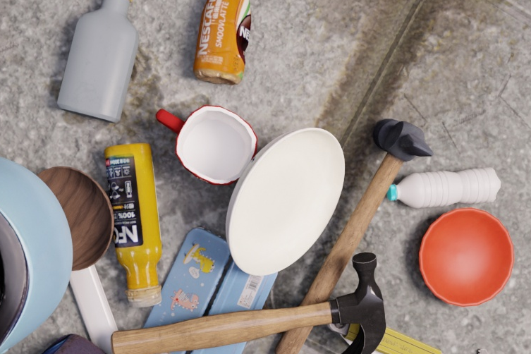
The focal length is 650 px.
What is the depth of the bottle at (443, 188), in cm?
79.9
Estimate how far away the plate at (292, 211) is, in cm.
73.4
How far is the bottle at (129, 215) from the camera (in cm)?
74.9
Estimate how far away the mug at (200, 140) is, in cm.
73.5
